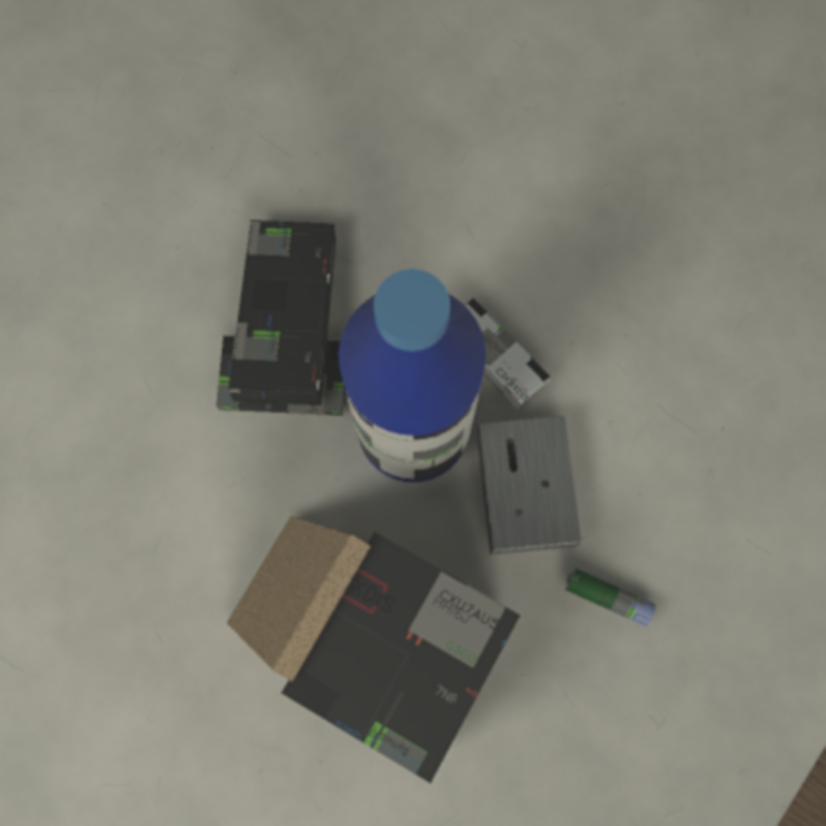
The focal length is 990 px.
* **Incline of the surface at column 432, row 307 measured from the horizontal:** 0 degrees
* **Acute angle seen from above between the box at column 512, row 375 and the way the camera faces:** 41 degrees
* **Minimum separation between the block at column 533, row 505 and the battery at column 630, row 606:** 1.2 cm
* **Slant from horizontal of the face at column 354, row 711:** 0 degrees
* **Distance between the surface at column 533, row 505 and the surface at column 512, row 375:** 7.9 cm
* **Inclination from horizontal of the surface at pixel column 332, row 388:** 0 degrees
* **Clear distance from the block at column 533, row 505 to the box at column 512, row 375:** 1.1 cm
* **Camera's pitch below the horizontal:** 76 degrees
